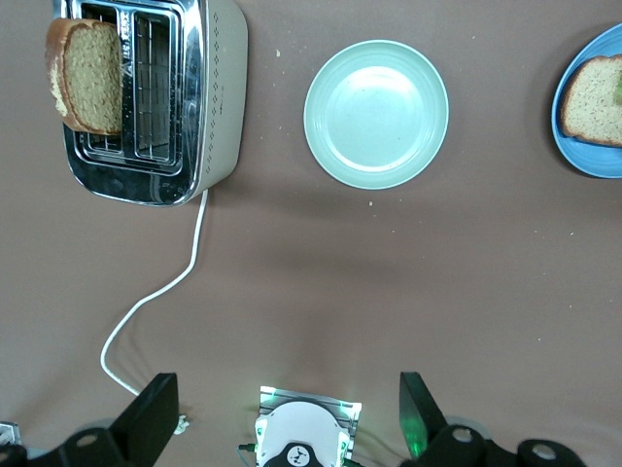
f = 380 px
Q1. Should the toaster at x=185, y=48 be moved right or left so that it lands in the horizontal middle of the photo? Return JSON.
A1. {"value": "right"}

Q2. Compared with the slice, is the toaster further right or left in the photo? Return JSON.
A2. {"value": "right"}

